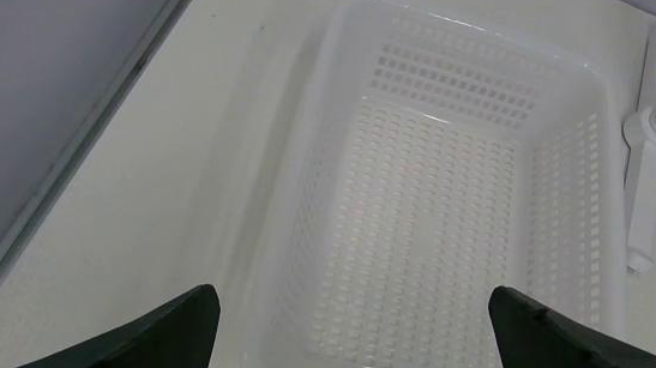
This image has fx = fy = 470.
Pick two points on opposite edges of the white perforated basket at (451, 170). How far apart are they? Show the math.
Real span: about 26.8 cm
Opposite edges: (278, 187), (623, 282)
Span in pixels = sqrt((623 - 278)^2 + (282 - 187)^2) = 358 px
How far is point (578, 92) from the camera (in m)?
0.435
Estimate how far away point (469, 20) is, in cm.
41.3
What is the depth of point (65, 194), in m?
0.386
